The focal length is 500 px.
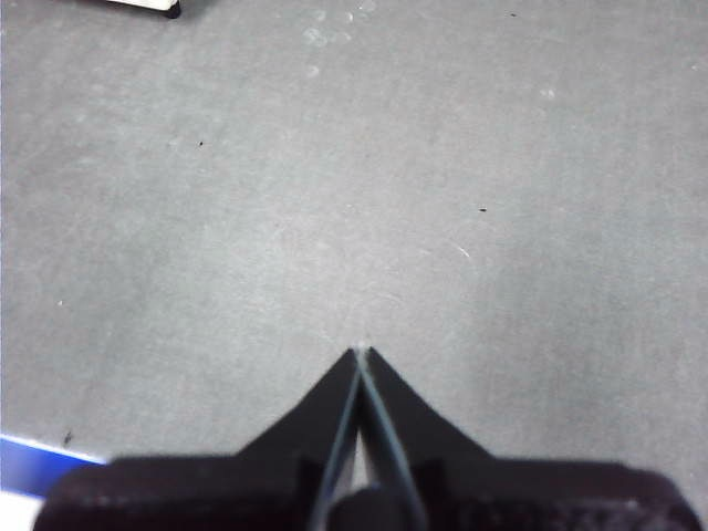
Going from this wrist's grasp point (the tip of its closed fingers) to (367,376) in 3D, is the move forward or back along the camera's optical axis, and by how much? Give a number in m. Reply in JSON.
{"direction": "back", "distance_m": 0.023}

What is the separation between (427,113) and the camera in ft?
1.52

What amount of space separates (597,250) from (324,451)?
0.39 meters

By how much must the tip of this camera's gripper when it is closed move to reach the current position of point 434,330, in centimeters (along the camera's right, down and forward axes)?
(5.4, 2.4, 24.1)

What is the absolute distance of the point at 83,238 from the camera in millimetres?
388

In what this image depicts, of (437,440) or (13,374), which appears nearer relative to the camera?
(437,440)

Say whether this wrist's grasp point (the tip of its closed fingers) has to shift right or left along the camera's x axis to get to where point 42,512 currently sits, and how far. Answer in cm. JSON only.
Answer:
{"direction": "left", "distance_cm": 3.4}

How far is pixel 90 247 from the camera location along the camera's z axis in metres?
0.39

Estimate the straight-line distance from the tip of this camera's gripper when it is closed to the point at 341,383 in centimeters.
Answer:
2.9

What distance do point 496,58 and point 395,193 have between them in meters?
0.19

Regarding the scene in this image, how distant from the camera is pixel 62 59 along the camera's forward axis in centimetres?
46.2

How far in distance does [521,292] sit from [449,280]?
5.7 centimetres

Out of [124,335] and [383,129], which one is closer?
[124,335]

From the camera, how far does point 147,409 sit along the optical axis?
1.110ft

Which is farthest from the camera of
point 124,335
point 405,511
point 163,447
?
point 124,335

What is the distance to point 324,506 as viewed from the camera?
0.08 m

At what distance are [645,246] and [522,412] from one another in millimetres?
182

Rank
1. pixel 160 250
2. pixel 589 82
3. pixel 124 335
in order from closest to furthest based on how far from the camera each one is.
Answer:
pixel 124 335 → pixel 160 250 → pixel 589 82

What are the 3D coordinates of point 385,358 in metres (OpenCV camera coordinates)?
(0.017, 0.069, 0.363)

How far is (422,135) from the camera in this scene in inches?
17.76

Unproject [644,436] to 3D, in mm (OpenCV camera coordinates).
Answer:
(197, 121, 351)

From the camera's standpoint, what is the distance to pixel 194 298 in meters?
0.37

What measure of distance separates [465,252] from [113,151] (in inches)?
12.08

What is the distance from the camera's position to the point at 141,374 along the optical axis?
34.8 centimetres

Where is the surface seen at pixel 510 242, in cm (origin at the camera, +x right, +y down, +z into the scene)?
(12.1, -1.7, 41.0)

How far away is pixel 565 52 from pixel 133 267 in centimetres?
45.4

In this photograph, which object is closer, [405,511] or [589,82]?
[405,511]
